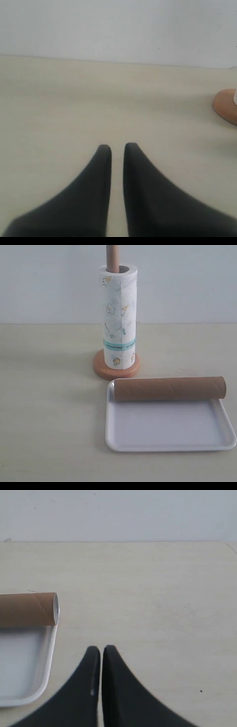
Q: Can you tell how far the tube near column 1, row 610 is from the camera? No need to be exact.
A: ~33 cm
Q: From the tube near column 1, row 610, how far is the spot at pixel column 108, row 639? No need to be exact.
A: ~16 cm
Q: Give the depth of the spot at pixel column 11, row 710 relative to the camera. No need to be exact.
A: ~28 cm
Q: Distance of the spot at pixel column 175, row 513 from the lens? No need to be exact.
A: ~62 cm
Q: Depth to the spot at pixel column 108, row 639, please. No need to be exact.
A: ~37 cm
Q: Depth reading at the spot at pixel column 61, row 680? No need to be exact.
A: ~31 cm
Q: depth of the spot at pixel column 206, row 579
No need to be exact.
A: ~53 cm
